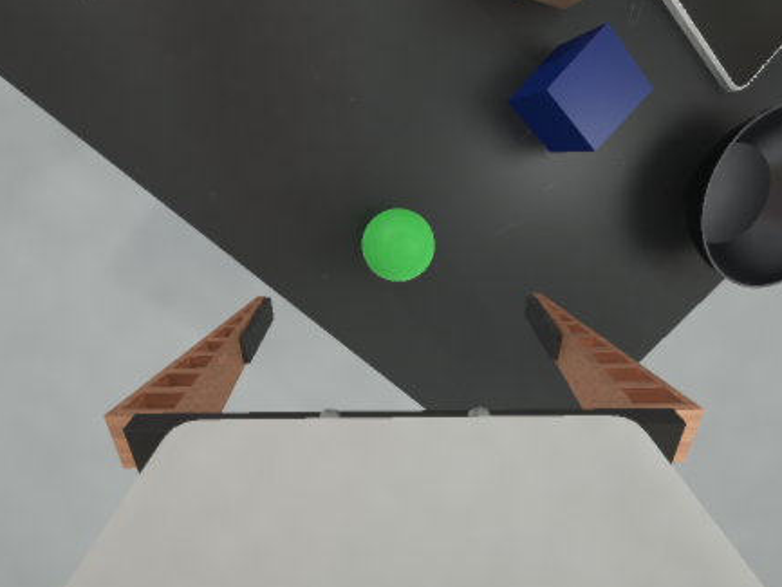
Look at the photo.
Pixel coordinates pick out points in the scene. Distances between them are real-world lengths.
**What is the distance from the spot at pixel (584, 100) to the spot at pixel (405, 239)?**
12 cm

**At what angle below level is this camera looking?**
69°

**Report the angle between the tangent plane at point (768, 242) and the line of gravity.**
37°

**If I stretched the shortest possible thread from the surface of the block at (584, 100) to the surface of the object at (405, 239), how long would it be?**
9 cm

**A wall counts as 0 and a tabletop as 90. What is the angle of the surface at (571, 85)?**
90°

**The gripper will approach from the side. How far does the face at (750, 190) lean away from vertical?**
90°

